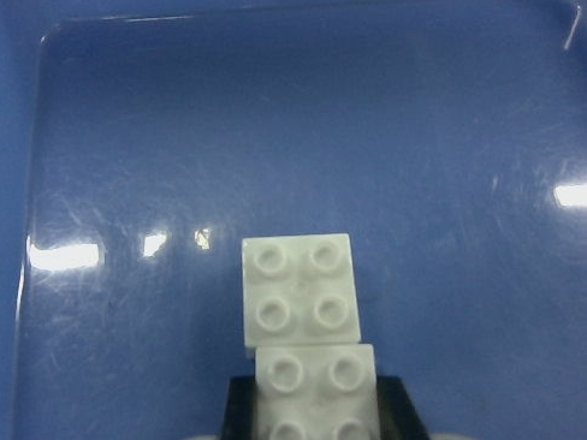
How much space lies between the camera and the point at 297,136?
200 millimetres

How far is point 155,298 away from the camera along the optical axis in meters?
0.175

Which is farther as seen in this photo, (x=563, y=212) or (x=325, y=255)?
(x=563, y=212)

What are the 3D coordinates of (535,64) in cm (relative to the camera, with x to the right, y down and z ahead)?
(9.4, -6.1, 21.7)

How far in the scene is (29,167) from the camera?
191 mm

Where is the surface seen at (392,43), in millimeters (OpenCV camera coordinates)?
(39, -69, 218)

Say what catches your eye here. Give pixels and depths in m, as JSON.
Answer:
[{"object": "held block", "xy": [314, 409], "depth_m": 0.146}, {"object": "free block", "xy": [300, 290], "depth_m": 0.158}]

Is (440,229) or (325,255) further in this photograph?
(440,229)

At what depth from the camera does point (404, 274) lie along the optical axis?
182 mm

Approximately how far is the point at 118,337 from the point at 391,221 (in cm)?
9.6

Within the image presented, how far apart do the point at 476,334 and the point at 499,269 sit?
0.077 feet

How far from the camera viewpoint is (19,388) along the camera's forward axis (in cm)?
16.3

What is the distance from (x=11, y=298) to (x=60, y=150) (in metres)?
0.055

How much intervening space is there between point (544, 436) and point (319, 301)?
78 millimetres

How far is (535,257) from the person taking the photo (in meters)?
0.186

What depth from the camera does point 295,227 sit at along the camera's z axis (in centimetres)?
18.7

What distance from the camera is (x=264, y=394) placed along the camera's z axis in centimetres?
14.7

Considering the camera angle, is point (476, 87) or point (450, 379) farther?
point (476, 87)
